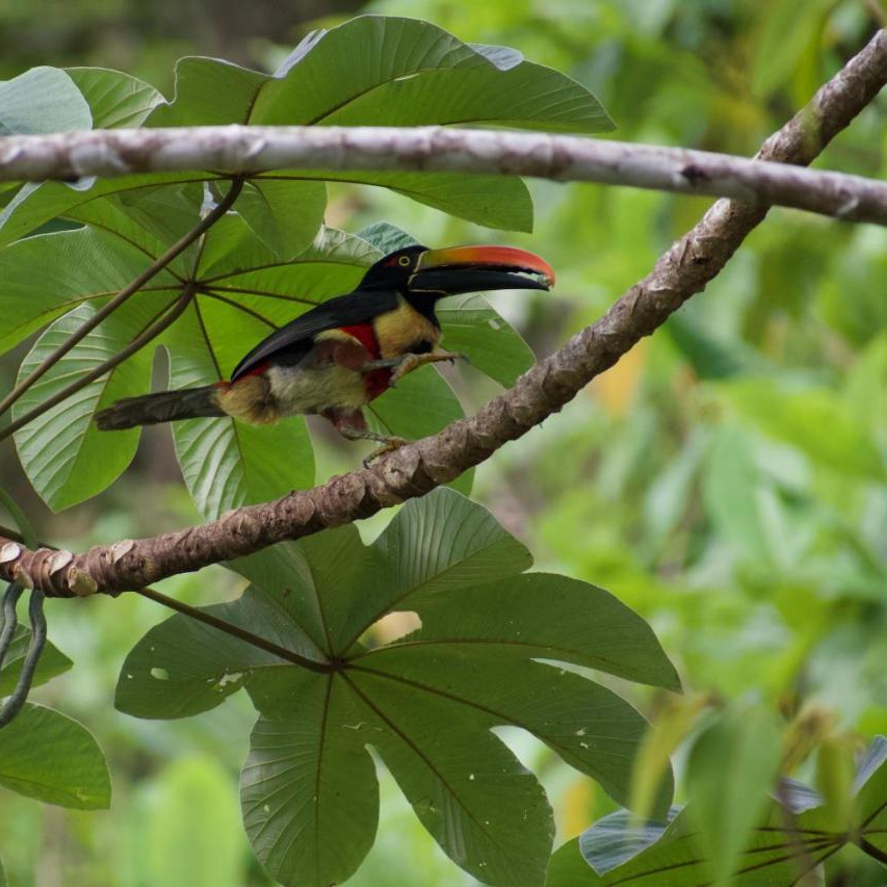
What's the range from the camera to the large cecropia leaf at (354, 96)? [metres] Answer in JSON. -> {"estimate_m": 1.60}
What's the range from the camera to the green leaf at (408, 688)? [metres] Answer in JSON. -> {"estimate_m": 1.78}
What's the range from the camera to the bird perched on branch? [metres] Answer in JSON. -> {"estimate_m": 1.89}
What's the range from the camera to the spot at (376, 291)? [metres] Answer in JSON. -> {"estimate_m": 1.90}
